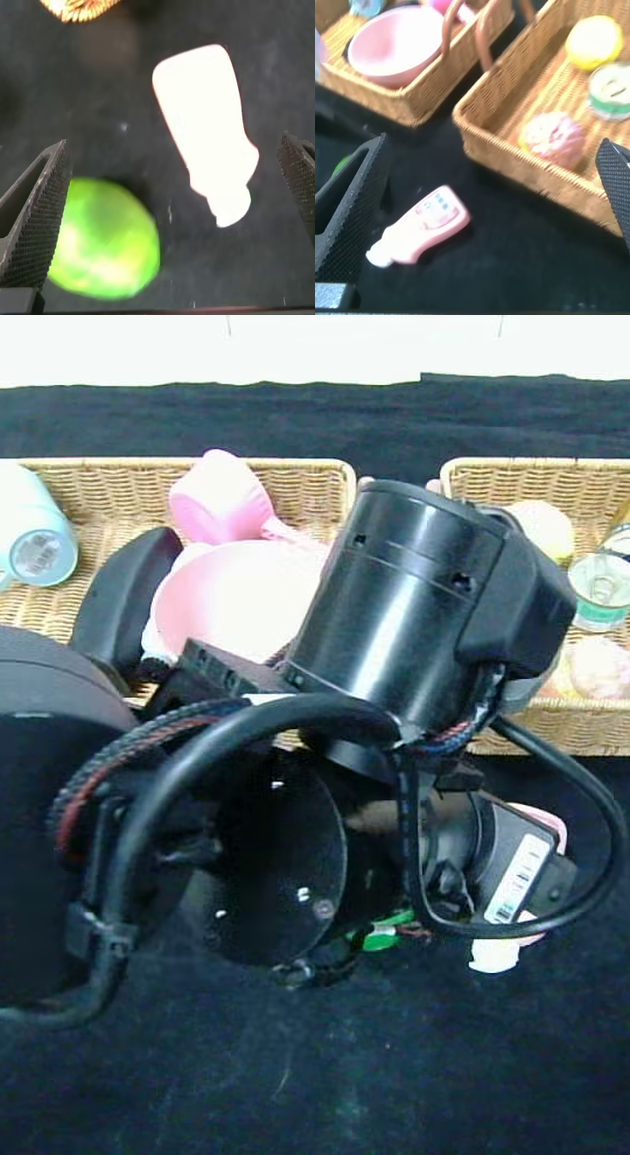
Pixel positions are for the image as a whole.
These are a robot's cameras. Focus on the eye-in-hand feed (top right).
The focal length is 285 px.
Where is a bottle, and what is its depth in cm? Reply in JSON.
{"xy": [420, 225], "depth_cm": 30.9}
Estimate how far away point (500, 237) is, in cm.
31.0
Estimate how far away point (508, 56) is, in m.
0.374
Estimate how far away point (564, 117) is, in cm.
30.4
